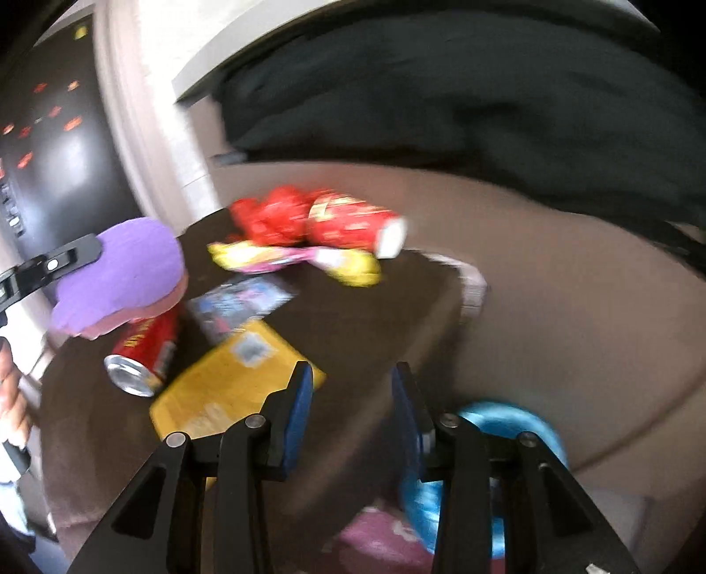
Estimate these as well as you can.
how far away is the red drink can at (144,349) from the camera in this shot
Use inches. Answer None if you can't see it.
7.3 in
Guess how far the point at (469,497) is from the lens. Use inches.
1.8 in
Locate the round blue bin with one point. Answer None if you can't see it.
(508,424)
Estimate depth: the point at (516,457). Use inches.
2.4 in
